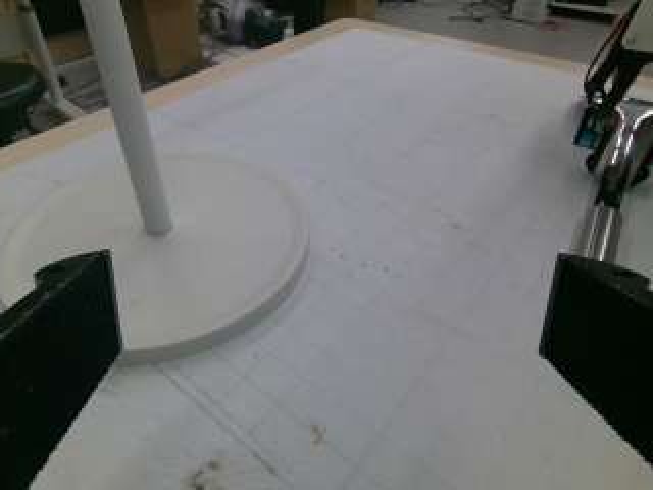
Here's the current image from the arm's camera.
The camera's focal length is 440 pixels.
Seen from the camera, point 519,25 lies at a depth of 291.1 centimeters.
The camera is separated from point 423,313 by 26.9 centimeters.
Between point 647,421 and point 243,223, the one closer to the camera is point 647,421.
Depth comparison of point 313,376 and point 437,154: the farther is point 437,154.
The depth of point 533,135 is 44.8 centimeters.
